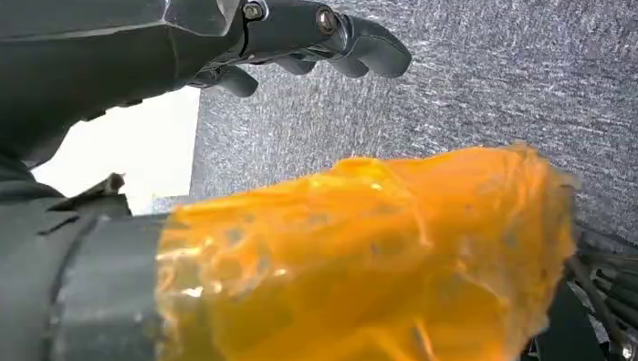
- Okay, the point at [265, 95] versus the point at [549, 51]: which one's closer to the camera?
- The point at [549, 51].
- What depth does the camera see the point at [633, 320] at?
- 41.9 centimeters.
- closer one? the point at [398, 92] / the point at [164, 121]
- The point at [398, 92].
- Depth-wise, the point at [382, 8] or the point at [151, 170]: which comes first?
- The point at [382, 8].
- Could you work out the distance between the point at [151, 170] and the point at [164, 121]?
- 13.2 centimeters.
- How far is it from the point at [265, 95] over to the point at [633, 320]?
- 68.8 centimeters.
- Using depth, how far is the point at [549, 51] from the point at [382, 8]?
- 24.5 centimeters.
